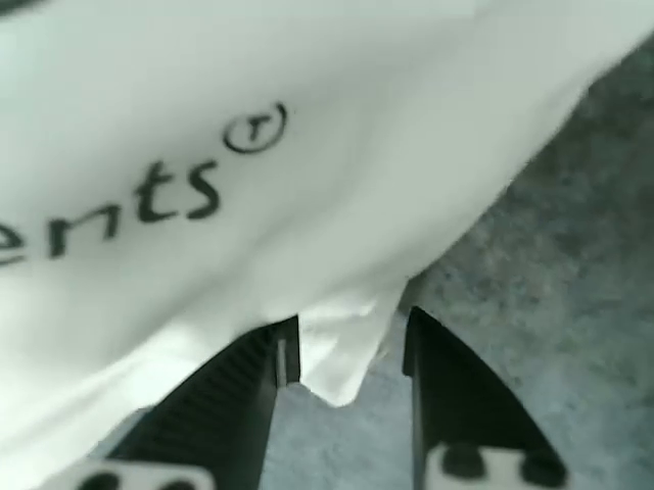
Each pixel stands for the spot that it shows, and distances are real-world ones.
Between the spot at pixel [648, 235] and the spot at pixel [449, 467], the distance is 9.4 cm.
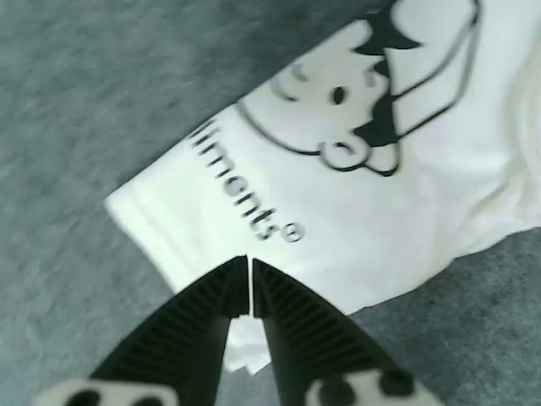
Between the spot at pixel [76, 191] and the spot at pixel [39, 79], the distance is 7.1 cm.
